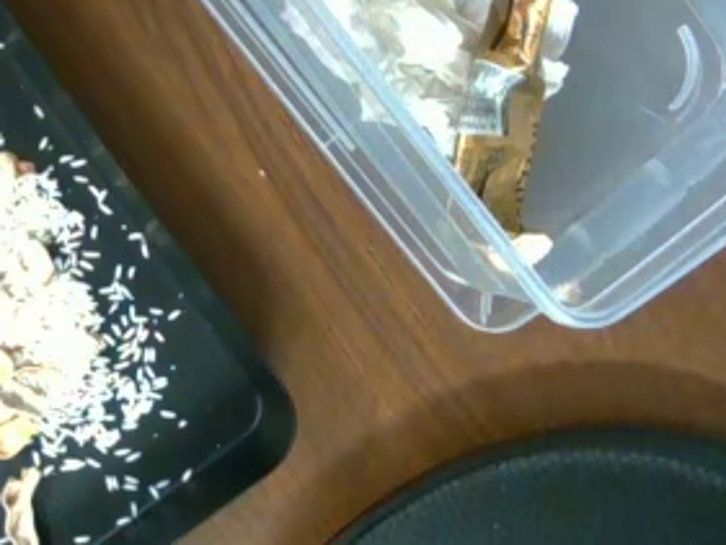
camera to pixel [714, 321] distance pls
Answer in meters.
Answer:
0.425 m
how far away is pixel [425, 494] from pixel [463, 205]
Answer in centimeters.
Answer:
15.7 cm
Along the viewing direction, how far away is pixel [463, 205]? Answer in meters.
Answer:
0.289 m
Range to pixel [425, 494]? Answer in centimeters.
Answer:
38.7 cm
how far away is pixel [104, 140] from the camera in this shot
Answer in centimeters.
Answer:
36.1 cm
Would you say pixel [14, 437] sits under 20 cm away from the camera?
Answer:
No
